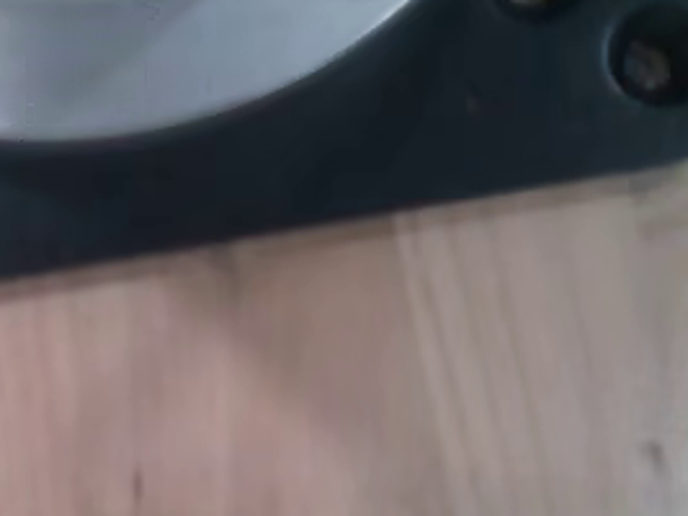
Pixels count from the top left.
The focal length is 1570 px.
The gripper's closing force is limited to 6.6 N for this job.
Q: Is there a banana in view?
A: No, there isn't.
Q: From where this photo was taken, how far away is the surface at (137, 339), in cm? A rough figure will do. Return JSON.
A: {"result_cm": 18}
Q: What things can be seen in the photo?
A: A dark piece with round holes, a smooth grey curved surface and a pale wooden surface.
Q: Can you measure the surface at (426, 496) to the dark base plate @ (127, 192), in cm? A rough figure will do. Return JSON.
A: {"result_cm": 5}
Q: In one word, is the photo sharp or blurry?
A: Blurry
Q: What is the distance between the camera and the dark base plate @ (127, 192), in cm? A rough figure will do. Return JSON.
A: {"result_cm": 16}
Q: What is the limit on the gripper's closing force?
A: The closing force is limited to 6.6 N.
